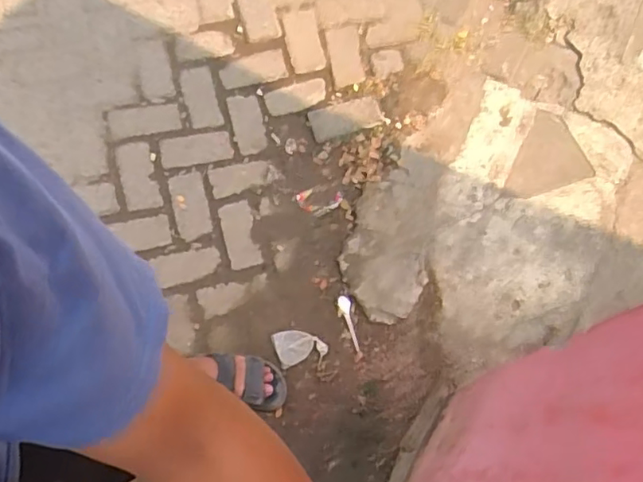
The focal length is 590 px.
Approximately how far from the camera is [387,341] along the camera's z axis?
147.1 centimetres

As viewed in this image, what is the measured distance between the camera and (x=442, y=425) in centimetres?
117.4

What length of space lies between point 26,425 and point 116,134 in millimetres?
1513

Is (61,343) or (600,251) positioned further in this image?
(600,251)

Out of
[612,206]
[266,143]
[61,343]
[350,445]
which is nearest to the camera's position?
[61,343]

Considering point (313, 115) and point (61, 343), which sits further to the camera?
point (313, 115)

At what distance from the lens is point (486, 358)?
139.5cm

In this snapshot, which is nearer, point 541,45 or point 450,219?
point 450,219

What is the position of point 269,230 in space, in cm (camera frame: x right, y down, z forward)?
(-13.8, -2.9, 157.8)

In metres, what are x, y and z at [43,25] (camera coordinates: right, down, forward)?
(-0.794, -0.618, 1.725)

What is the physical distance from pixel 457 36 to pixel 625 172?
0.62 metres

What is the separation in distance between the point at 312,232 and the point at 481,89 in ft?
2.21

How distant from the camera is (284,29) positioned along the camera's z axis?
1724mm

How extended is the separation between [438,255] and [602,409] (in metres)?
1.00

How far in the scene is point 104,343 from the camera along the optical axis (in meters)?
0.29

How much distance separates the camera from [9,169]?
9.05 inches

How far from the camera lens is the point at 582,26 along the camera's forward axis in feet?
5.78

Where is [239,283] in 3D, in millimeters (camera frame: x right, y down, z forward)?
(-209, 110, 1527)

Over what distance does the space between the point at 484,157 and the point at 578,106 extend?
1.034ft

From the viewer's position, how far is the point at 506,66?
1758 mm

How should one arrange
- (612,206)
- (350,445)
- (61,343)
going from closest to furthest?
(61,343)
(350,445)
(612,206)

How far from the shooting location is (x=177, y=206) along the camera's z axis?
1.59 m

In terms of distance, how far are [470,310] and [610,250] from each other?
400 millimetres
